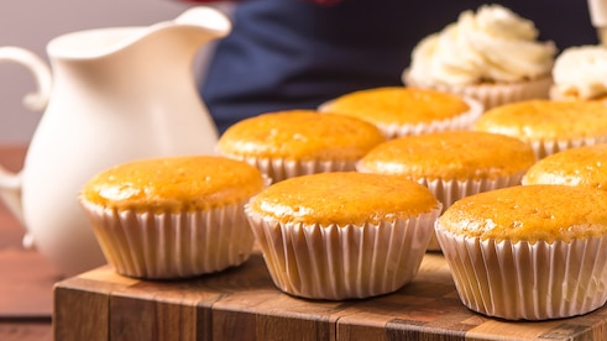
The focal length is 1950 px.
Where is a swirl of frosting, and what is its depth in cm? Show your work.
Position in the image: (482, 50)
Edge pixels: (412, 58), (553, 43)
Span in the image = √((553 − 412)² + (58 − 43)²) = 142 px
Real span ≈ 6.9 cm
Distance from the camera = focal length × real span ÷ span in the image = 1950 × 6.9 ÷ 142 = 94.8 cm
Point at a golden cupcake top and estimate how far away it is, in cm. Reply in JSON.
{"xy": [537, 215], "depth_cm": 67.8}
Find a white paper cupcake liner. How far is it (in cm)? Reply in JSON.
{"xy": [533, 274], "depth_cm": 66.6}
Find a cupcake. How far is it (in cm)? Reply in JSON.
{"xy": [534, 250], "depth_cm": 67.1}
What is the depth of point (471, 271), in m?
0.679
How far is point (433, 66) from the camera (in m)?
0.951
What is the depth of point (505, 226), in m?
0.677
